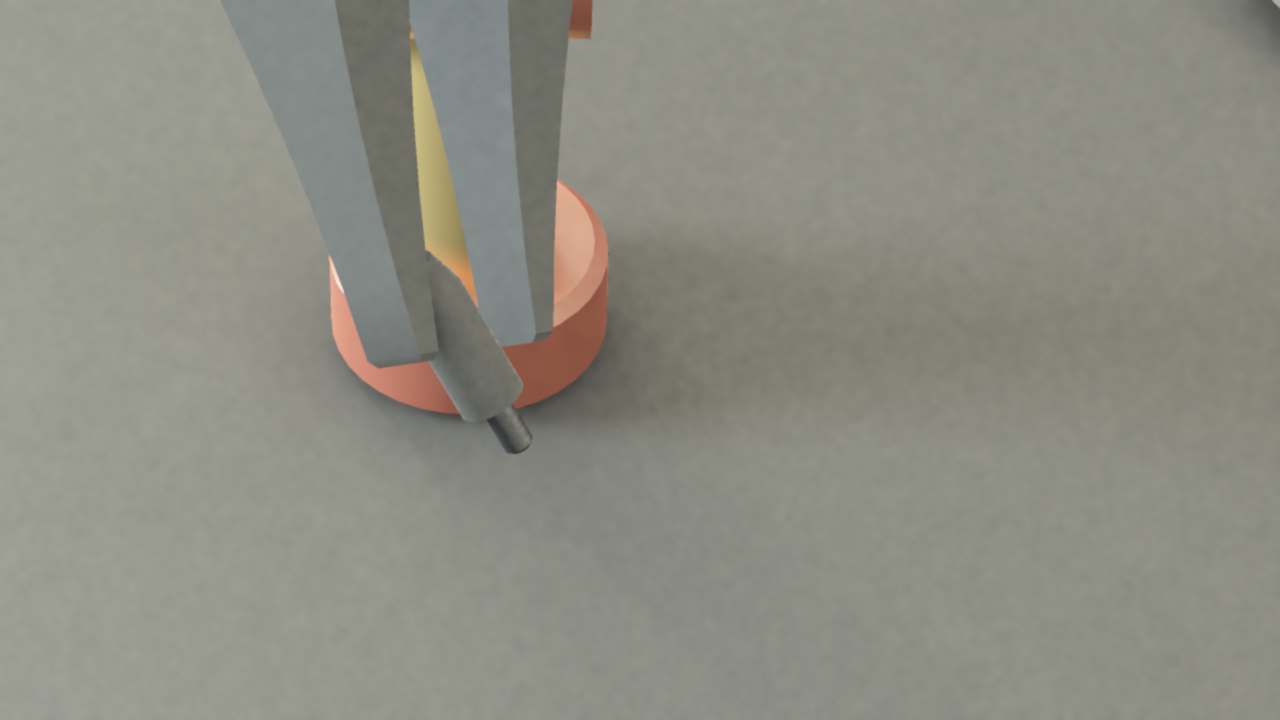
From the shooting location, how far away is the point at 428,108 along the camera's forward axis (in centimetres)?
123.3

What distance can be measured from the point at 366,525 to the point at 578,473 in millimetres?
63

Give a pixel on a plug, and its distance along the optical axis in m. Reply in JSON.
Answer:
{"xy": [474, 361], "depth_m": 0.779}

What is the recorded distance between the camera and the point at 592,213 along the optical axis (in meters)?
1.309

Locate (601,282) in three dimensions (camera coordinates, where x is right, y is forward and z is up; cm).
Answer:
(-1.1, 129.1, 2.2)

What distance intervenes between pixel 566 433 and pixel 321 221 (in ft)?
1.724

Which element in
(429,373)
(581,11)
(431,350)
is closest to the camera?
(431,350)

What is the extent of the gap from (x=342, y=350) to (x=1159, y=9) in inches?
12.01

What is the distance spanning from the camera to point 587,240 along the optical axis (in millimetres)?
1297

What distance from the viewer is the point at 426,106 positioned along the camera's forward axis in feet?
4.045

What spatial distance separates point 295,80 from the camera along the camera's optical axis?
0.759m

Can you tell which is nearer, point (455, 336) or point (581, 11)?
point (455, 336)

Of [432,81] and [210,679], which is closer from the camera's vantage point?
[432,81]

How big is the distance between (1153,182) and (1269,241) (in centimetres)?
4.2

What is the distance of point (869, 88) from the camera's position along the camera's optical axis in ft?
4.601

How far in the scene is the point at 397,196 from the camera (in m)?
0.763

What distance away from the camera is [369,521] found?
126.2 centimetres

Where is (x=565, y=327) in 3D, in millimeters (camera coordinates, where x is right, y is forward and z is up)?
(-21, 1281, 9)
